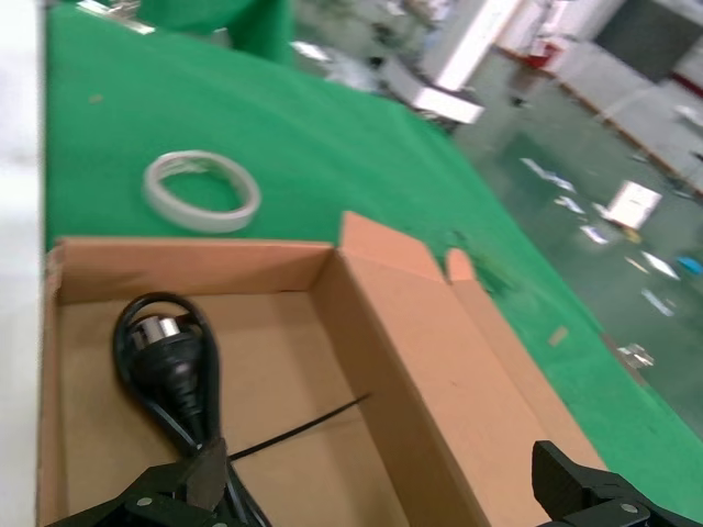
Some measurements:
Point (x=649, y=124) is more remote from the camera than point (x=353, y=367) by 503.5 centimeters.
Of the two, point (x=524, y=156) and point (x=46, y=69), the farther is point (x=524, y=156).
The camera sees point (x=656, y=20) at a depth of 523.9 centimeters.
Point (x=363, y=276) has a depth from the camera of 32.0 centimeters.
From the viewpoint of this photo, point (x=97, y=51) is 44.7 centimeters away.
